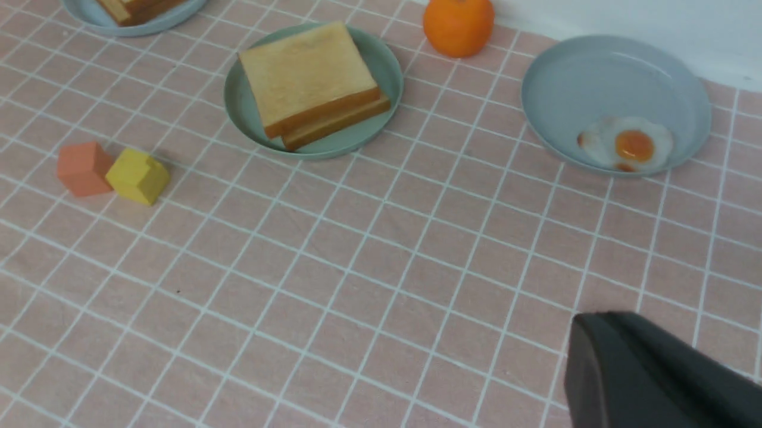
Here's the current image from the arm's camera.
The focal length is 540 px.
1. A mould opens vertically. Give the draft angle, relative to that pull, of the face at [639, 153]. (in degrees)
82 degrees
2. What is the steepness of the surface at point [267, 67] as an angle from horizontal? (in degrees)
5 degrees
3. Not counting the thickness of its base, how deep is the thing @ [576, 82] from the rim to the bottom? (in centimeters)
1.6 centimeters
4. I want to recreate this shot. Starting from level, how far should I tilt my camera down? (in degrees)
59 degrees
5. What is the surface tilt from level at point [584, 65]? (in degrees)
6 degrees
